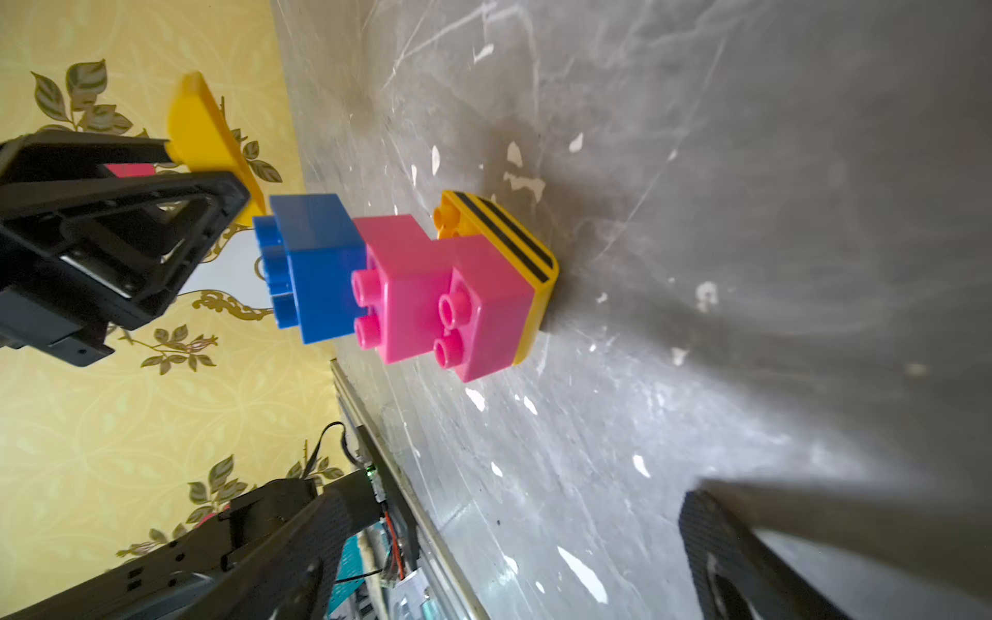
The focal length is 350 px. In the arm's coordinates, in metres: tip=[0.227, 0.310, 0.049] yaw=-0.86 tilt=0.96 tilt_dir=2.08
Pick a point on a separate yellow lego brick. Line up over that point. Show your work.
Separate yellow lego brick: at (201, 145)
Spot straight below the gripper: (613, 448)
Gap right in the picture ≈ -0.159 m
Gap up in the picture ≈ 0.096 m
Picture right, in the arm's axes = (cos(yaw), sin(yaw)) = (cos(-0.86), sin(-0.86)) = (0.652, -0.758)
Picture up, in the arm's axes = (-sin(yaw), cos(yaw)) = (0.758, 0.652)
Move = gap right · picture right + gap up · picture up = -0.159 · (0.652, -0.758) + 0.096 · (0.758, 0.652) = (-0.031, 0.183) m
New position = tip + move = (0.227, 0.310) + (-0.031, 0.183) = (0.196, 0.493) m
Length of the move = √((-0.031)² + 0.183²) = 0.186 m
Lined up already (within 0.02 m)? 0.186 ≥ 0.02, so no
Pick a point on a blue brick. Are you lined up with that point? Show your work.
Blue brick: at (311, 244)
Spot straight below the gripper: (613, 448)
Gap right in the picture ≈ -0.050 m
Gap up in the picture ≈ 0.064 m
Picture right, in the arm's axes = (cos(yaw), sin(yaw)) = (cos(-0.86), sin(-0.86)) = (0.652, -0.758)
Picture up, in the arm's axes = (-sin(yaw), cos(yaw)) = (0.758, 0.652)
Move = gap right · picture right + gap up · picture up = -0.050 · (0.652, -0.758) + 0.064 · (0.758, 0.652) = (0.016, 0.080) m
New position = tip + move = (0.227, 0.310) + (0.016, 0.080) = (0.243, 0.390) m
Length of the move = √(0.016² + 0.080²) = 0.082 m
Lined up (within 0.02 m)? 0.082 ≥ 0.02, so no
